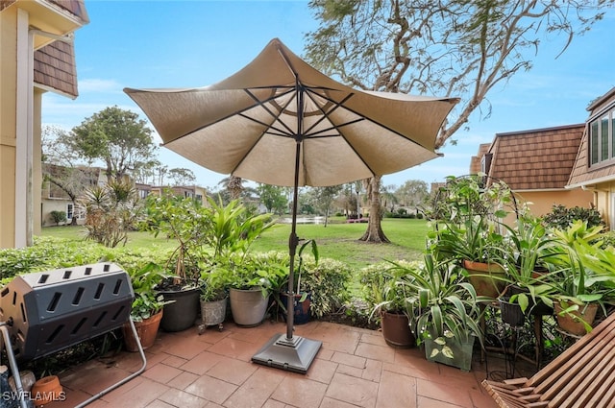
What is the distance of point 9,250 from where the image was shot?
2.91m

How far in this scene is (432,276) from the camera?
223 cm

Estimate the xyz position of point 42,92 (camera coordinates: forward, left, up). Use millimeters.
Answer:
(4738, 4840, 2038)

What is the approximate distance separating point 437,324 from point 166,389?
1980 mm

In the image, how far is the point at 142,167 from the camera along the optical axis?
893 inches

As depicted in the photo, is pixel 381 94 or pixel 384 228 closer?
pixel 381 94

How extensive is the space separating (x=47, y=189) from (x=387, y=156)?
23.0 m

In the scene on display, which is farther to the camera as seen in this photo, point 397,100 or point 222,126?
point 222,126

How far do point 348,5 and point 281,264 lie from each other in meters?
8.75

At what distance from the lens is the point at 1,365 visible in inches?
60.9

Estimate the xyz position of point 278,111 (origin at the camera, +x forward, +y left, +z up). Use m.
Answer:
(2.40, 0.27, 0.86)

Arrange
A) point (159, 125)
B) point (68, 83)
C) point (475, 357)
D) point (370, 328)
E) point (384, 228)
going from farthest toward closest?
point (384, 228) > point (68, 83) > point (370, 328) > point (475, 357) > point (159, 125)

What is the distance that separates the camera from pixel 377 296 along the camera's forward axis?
2514 mm

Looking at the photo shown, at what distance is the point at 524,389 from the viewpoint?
1.37 m

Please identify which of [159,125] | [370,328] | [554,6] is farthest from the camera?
[554,6]

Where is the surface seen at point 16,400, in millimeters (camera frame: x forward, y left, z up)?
(1340, 1503, -1018)

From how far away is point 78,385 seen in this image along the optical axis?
69.9 inches

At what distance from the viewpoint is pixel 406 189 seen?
123 feet

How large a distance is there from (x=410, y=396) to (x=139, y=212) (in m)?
3.17

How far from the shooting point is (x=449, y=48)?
26.9 ft

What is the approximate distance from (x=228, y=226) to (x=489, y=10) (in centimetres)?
941

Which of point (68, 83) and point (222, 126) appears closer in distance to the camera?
point (222, 126)

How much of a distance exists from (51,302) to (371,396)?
2.06 m
